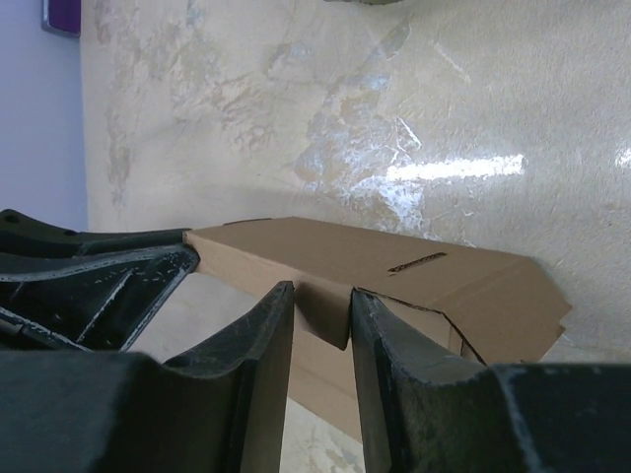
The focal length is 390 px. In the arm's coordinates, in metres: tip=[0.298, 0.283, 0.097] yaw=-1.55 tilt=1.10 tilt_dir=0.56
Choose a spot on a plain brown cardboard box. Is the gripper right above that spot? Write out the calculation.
Plain brown cardboard box: at (487, 304)
Spot straight below the gripper: (319, 289)
Gap right in the picture ≈ 0.054 m
Gap up in the picture ≈ -0.002 m
Picture right, in the arm's axes = (cos(yaw), sin(yaw)) = (cos(-1.55), sin(-1.55)) = (0.021, -1.000)
Picture up, in the arm's axes = (-sin(yaw), cos(yaw)) = (1.000, 0.021)
Move = gap right · picture right + gap up · picture up = 0.054 · (0.021, -1.000) + (-0.002) · (1.000, 0.021) = (-0.001, -0.054) m
New position = tip + move = (0.298, 0.283) + (-0.001, -0.054) = (0.297, 0.229) m
Distance to move = √((-0.001)² + (-0.054)²) = 0.054 m
Lined up (within 0.02 m)? 0.054 ≥ 0.02, so no
